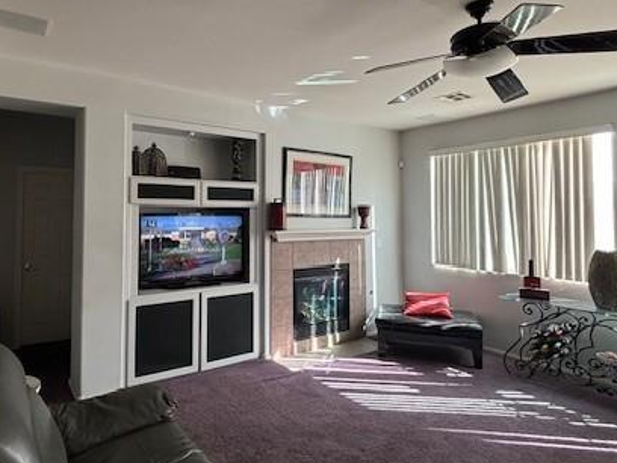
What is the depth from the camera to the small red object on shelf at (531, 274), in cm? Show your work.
Opposite edges: (532, 258), (529, 288)
Actual size across the view: about 28.2 cm
Apparent size = sqrt((532 - 529)^2 + (288 - 258)^2) = 30 px
Focal length: about 430 px
Distance from the camera = focal length * actual size / apparent size = 430 * 28.2 / 30 = 404.2 cm
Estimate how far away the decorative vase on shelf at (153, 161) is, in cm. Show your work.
Opposite edges: (153, 142), (153, 176)
Actual size across the view: about 29.7 cm
Apparent size = 176 - 142 = 34 px
Distance from the camera = focal length * actual size / apparent size = 430 * 29.7 / 34 = 375.6 cm
